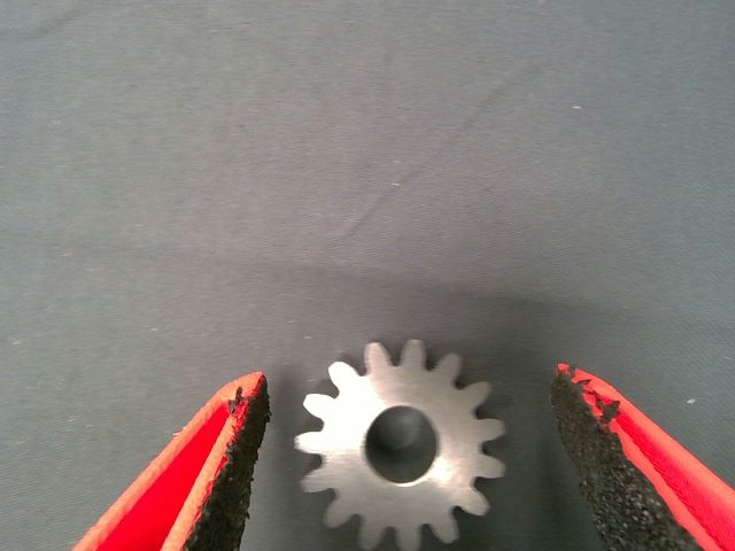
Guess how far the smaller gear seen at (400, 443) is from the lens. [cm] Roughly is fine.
11cm

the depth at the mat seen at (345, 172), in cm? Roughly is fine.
12cm

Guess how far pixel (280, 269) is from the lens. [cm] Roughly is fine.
12cm

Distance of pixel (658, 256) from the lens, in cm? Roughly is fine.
12cm

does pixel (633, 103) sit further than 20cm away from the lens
No

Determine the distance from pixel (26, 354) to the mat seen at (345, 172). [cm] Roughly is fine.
10cm

